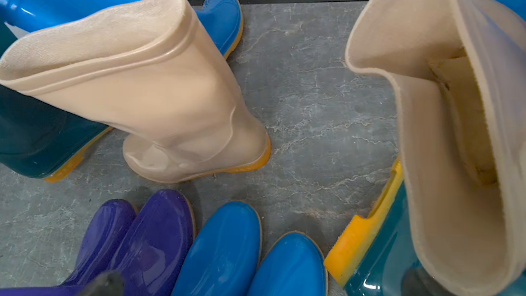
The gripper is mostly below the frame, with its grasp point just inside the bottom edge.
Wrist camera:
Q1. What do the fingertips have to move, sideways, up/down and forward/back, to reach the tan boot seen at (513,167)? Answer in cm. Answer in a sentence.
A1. It needs 10.5 cm right, 1.7 cm up and 3.9 cm forward.

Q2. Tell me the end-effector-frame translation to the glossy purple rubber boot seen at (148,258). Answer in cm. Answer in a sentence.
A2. In the end effector's own frame, reaching the glossy purple rubber boot seen at (148,258) takes a move of 14.4 cm left, 21.7 cm down and 18.7 cm forward.

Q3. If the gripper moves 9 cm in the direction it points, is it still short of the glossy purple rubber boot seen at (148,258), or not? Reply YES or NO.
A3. YES

